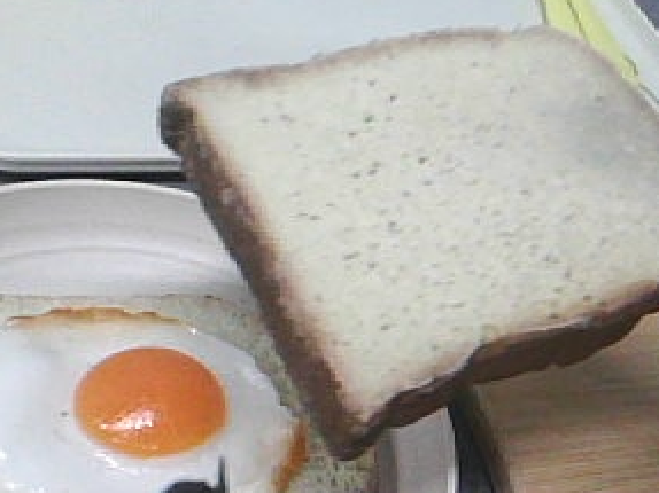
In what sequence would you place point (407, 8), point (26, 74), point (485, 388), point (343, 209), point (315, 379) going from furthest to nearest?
point (407, 8) → point (26, 74) → point (485, 388) → point (343, 209) → point (315, 379)

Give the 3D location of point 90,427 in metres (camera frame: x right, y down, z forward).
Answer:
(-0.066, 0.050, 0.319)

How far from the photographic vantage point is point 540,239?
0.300m

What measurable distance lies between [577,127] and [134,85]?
8.46 inches

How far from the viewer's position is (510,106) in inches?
12.93

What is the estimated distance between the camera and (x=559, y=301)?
0.290 meters

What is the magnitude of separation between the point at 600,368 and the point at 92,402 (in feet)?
0.590

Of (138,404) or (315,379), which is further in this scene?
(138,404)

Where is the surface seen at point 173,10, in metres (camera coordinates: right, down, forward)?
(-0.070, -0.107, 0.523)

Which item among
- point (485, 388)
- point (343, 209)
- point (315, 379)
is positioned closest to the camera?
point (315, 379)

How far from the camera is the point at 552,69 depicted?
34.1 centimetres

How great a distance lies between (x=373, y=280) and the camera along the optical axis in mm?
287

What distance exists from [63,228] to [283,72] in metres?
0.109

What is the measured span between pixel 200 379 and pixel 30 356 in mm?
48

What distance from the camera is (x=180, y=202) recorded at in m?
0.396

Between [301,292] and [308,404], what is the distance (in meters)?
0.028

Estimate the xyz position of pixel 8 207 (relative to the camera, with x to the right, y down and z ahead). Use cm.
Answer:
(-10.4, -1.2, 37.9)

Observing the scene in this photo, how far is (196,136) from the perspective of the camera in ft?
1.009

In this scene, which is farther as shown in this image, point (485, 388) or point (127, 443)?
point (485, 388)

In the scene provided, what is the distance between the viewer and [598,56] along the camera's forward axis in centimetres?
34.8

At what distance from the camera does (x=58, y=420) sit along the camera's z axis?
1.043 feet

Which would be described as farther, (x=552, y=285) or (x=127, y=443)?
(x=127, y=443)
